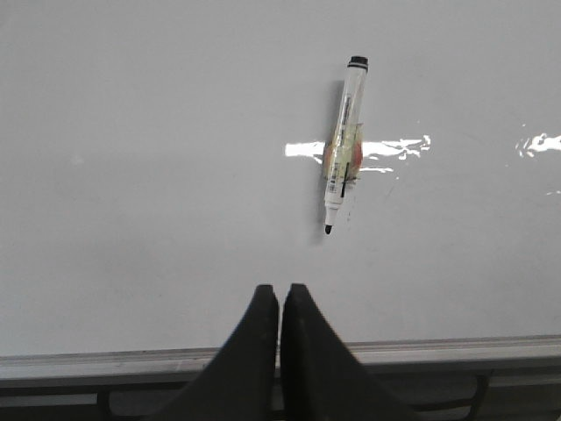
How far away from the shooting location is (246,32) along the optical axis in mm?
340

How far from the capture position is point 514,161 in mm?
357

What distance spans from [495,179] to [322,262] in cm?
15.8

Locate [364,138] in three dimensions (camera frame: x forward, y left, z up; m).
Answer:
(0.350, -0.067, 0.044)

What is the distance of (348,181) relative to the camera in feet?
1.092

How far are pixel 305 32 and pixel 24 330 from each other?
1.060 feet

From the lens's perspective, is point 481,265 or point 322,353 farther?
point 481,265

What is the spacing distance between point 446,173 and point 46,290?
0.334 meters

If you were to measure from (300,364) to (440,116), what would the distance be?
1.032 feet

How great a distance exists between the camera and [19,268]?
1.121ft

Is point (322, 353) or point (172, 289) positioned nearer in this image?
point (322, 353)

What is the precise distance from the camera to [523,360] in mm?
374

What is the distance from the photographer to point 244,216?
348mm

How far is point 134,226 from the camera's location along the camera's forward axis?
34.4cm

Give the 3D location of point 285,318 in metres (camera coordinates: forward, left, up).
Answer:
(0.100, -0.001, -0.029)

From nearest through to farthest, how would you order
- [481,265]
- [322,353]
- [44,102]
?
[322,353] → [44,102] → [481,265]

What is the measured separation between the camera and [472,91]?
13.85 inches

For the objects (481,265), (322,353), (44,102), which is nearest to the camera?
(322,353)

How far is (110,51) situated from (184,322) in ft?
0.724

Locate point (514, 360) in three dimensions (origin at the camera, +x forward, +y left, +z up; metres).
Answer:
(0.371, -0.199, -0.143)

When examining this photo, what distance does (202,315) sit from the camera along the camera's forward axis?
0.351 metres

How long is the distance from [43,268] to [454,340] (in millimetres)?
338
